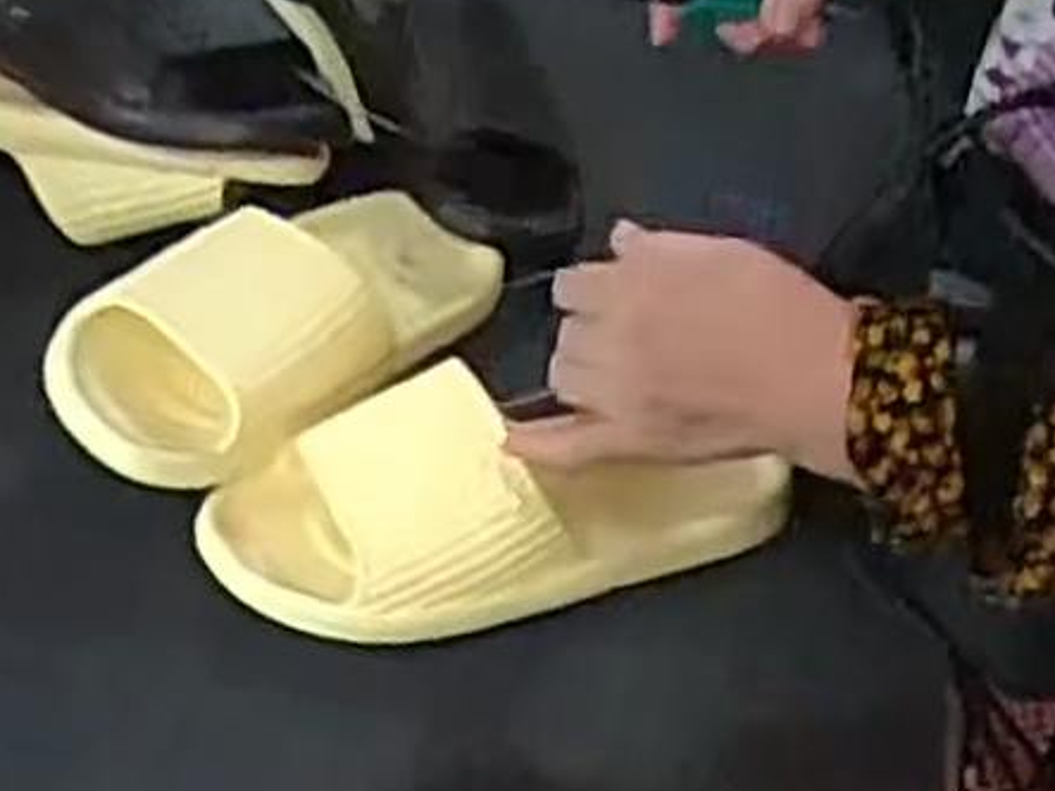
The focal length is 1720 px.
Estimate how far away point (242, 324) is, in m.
0.720
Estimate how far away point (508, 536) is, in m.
0.667
